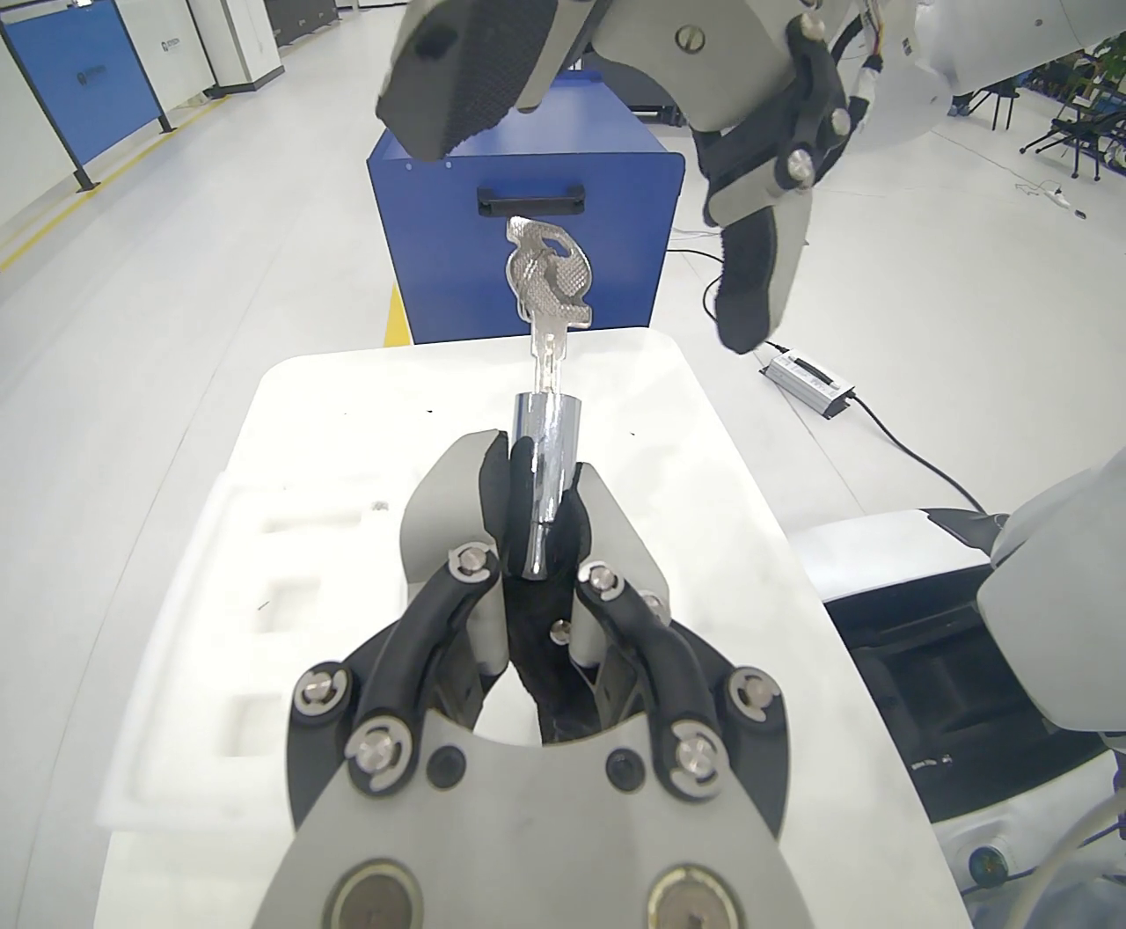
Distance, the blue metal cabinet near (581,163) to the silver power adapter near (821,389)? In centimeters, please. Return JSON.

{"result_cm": 125.2}

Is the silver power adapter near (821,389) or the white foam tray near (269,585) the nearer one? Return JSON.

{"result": "white foam tray"}

